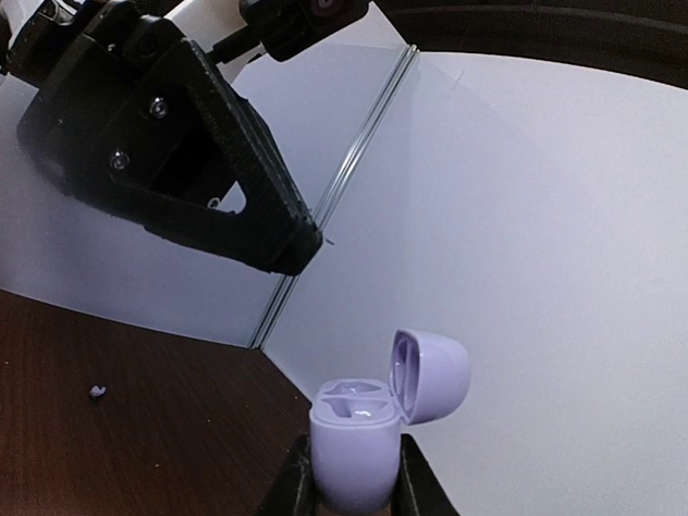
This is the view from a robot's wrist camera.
| 3D dist point (659, 376) to point (592, 44) (metres) | 2.662 |
| 3D dist point (133, 447) to point (181, 230) (metres) | 0.417 |
| 3D dist point (200, 203) to point (338, 59) (metres) | 0.810 |
| point (181, 230) distance to camera (metres) | 0.099 |
| estimated depth of point (133, 447) (metres) | 0.363 |
| farther from camera (point (592, 44) vs point (659, 376)) | point (592, 44) |
